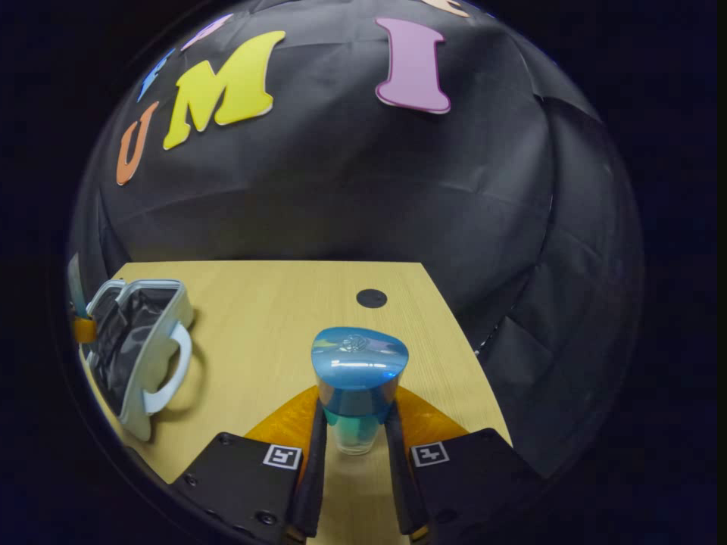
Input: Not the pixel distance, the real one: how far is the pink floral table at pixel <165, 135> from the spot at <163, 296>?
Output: I don't see any pink floral table in this image.
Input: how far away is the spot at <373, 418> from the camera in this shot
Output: approximately 102 mm
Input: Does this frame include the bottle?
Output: yes
